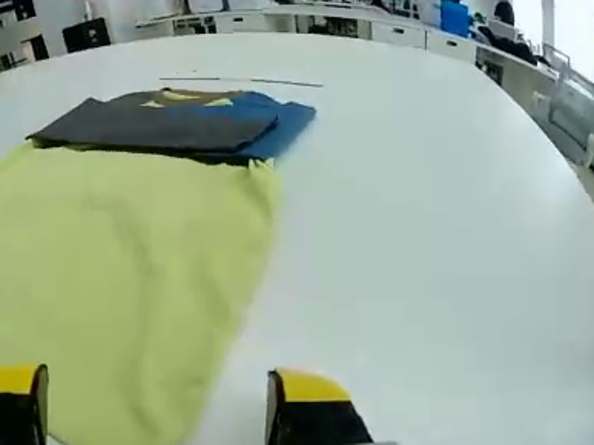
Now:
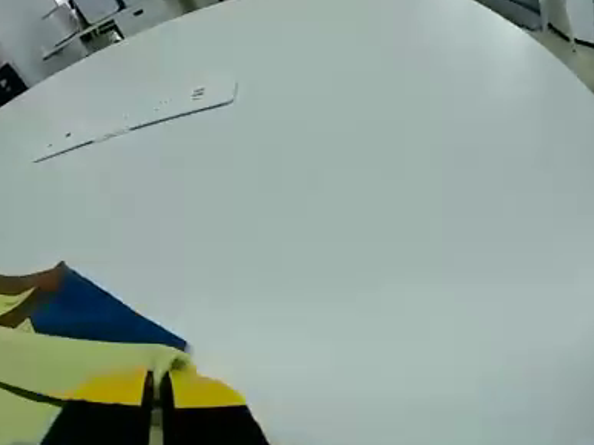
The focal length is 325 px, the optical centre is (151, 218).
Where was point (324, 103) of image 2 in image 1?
[375, 102]
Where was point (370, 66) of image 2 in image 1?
[410, 97]
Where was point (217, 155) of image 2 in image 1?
[307, 103]
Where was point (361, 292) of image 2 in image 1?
[379, 160]
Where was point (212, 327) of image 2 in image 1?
[302, 154]
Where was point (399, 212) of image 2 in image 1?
[403, 145]
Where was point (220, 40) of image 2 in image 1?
[315, 56]
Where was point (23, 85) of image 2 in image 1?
[108, 40]
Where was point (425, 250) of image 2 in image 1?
[414, 159]
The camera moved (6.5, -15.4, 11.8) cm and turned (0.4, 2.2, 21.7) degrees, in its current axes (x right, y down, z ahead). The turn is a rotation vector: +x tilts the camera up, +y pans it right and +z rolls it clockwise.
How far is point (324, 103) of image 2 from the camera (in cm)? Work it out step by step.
In image 1: (375, 102)
Lens distortion: too large to triangulate
Depth by eye ~ 22.8 cm
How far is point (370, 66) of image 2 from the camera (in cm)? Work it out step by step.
In image 1: (410, 97)
Lens distortion: too large to triangulate
Depth by eye ~ 23.3 cm
